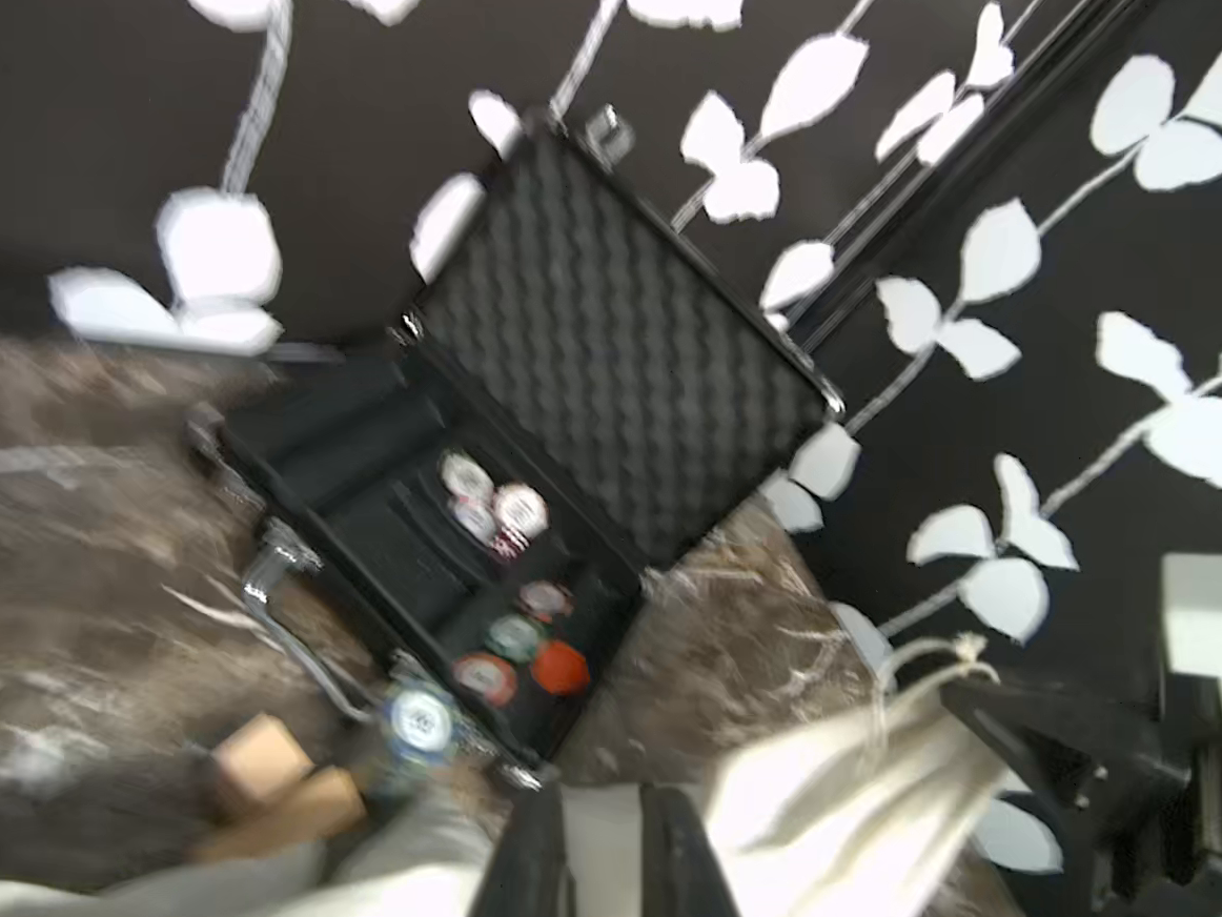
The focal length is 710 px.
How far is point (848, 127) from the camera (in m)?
0.690
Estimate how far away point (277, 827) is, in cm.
34.0
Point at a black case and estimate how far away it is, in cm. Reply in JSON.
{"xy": [573, 360], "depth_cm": 56.9}
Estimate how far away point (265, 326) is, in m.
0.559
